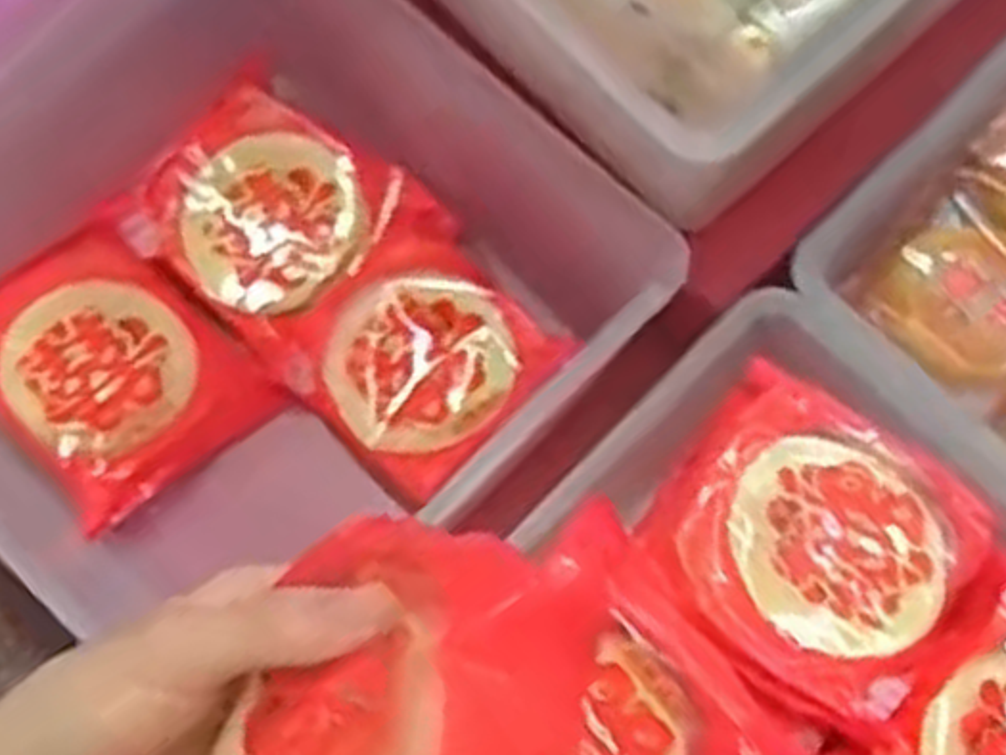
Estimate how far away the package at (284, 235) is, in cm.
75.3
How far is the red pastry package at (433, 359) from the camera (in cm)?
72.5
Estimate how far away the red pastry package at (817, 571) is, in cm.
57.3
